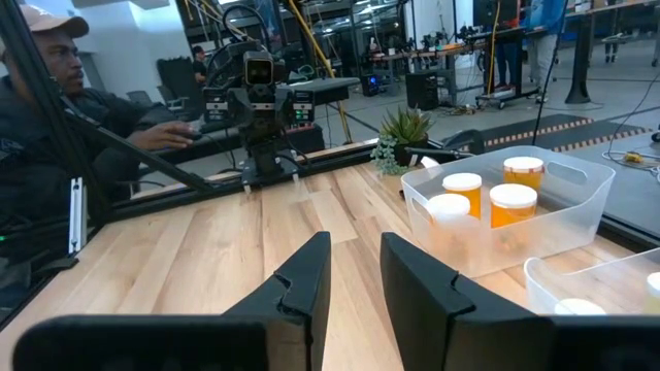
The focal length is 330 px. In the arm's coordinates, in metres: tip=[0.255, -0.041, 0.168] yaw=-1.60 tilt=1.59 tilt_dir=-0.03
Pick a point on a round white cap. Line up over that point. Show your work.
Round white cap: at (512, 196)
Going straight down, the gripper lands: below the image
Offset right in the image ~ 0.170 m
Offset up in the image ~ 0.236 m
Image right, in the arm's axes = (cos(yaw), sin(yaw)) = (cos(-1.60), sin(-1.60)) = (-0.029, -1.000)
Image up, in the arm's axes = (-sin(yaw), cos(yaw)) = (1.000, -0.029)
Move = offset right * image right + offset up * image up = 0.170 * (-0.029, -1.000) + 0.236 * (1.000, -0.029) = (0.231, -0.177) m
New position = tip + move = (0.255, -0.041) + (0.231, -0.177) = (0.486, -0.218) m
Length of the move = sqrt(0.231**2 + (-0.177)**2) = 0.291 m
Already lined up (within 0.02 m)? 0.291 >= 0.02, so no
